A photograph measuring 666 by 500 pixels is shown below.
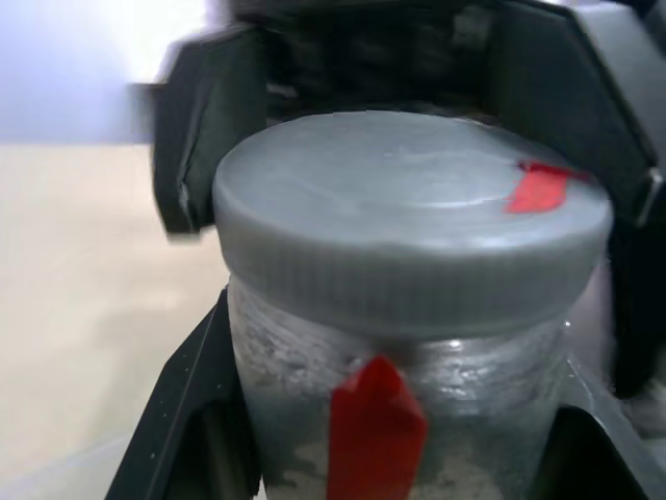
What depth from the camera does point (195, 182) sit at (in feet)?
0.199

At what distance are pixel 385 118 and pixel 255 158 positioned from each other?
0.026 meters

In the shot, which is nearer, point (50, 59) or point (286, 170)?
point (286, 170)

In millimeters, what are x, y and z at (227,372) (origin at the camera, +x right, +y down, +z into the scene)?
(-16, 18, 63)

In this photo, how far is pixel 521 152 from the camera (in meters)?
0.063

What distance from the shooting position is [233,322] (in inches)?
2.45

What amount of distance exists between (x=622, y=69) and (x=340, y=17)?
0.171ft

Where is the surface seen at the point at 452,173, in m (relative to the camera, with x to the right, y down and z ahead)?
(0.017, -0.011, 0.058)

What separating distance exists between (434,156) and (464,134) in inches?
0.40

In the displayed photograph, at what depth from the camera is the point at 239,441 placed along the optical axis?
63 millimetres

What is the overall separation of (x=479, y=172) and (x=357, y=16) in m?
0.047

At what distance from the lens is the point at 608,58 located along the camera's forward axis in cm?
5.6

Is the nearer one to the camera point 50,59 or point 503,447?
point 503,447

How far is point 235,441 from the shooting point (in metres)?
0.062

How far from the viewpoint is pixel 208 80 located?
0.220ft

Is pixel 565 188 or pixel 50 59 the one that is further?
pixel 50 59

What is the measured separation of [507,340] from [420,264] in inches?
0.64

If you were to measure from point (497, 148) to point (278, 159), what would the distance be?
0.112ft

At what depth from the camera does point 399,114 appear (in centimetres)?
7.4

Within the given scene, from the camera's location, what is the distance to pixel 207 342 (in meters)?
0.067

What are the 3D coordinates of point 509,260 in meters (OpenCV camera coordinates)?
(0.022, 0.001, 0.051)
